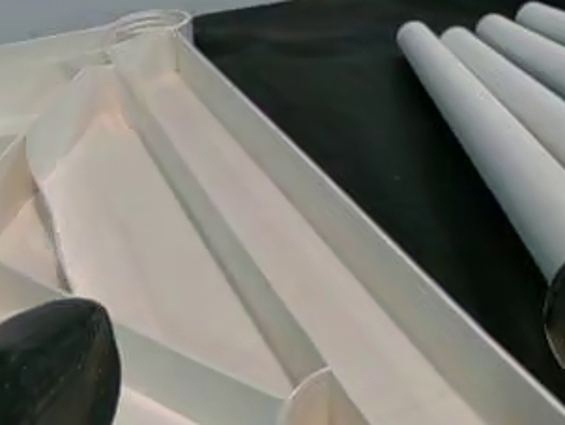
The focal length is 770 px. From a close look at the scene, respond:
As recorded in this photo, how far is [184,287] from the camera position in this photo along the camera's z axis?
0.26 metres

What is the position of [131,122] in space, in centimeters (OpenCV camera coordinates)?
(-7.9, -4.7, 40.0)

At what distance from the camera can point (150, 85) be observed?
0.44 meters

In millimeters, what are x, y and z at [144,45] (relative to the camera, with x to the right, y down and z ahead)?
(-83, -101, 459)

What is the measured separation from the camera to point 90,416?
0.297 feet

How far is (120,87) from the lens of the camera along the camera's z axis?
43.0cm

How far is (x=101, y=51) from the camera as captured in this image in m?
0.47

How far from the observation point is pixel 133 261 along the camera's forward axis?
0.28m

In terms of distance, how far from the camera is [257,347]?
0.760ft

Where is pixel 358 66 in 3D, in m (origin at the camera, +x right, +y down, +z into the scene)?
(0.050, -0.095, 0.495)

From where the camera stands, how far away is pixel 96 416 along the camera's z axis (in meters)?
0.09

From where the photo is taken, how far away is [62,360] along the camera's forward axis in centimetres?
8.2
